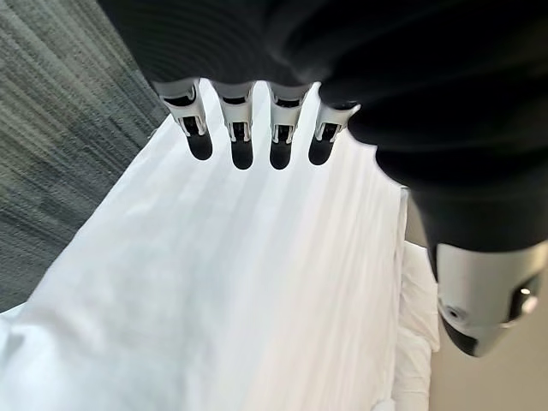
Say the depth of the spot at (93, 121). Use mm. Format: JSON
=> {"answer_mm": 537}
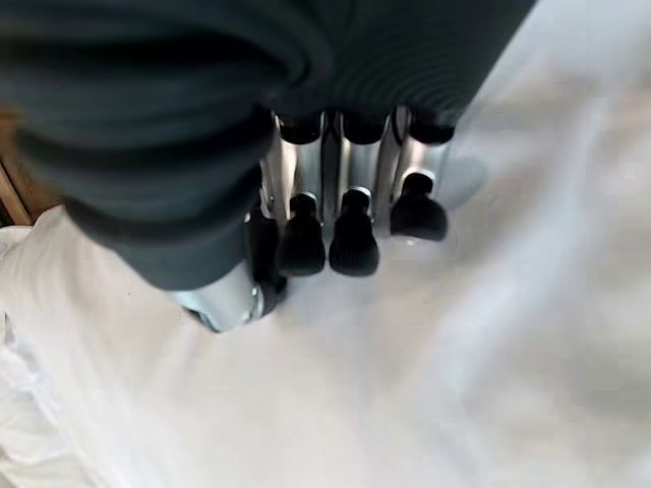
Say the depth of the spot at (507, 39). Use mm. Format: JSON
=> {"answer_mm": 64}
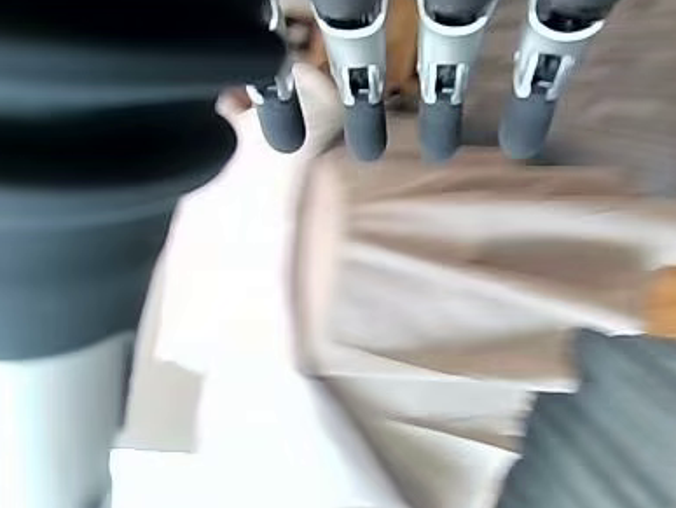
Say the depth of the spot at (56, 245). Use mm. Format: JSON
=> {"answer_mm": 69}
